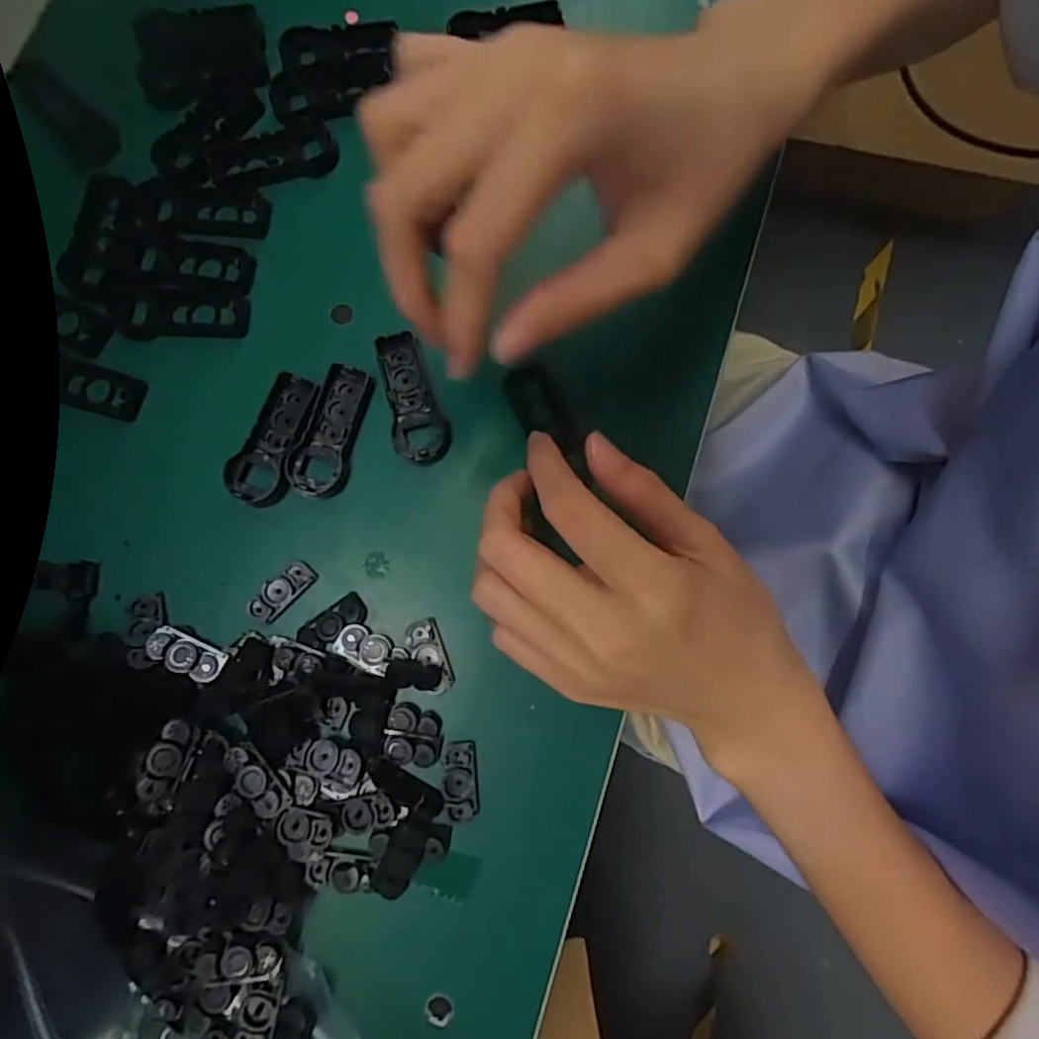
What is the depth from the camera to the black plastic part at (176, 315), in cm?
25.2
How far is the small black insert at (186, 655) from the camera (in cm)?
22.4
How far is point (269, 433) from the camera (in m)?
0.236
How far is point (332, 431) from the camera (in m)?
0.238
